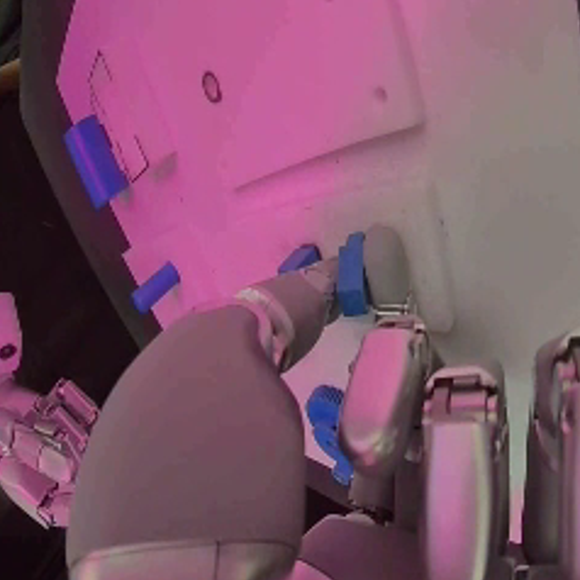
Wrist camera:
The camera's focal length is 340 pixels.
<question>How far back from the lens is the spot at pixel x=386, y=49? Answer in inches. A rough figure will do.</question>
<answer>4in.</answer>
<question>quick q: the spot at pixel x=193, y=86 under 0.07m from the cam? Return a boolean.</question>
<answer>False</answer>
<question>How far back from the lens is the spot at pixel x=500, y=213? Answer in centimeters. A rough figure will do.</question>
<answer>10cm.</answer>
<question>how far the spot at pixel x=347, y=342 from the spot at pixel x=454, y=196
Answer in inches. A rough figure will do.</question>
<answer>4in.</answer>
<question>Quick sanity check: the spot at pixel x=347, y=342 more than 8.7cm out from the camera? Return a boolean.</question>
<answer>True</answer>
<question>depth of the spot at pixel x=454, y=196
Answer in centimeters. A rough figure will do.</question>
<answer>11cm.</answer>
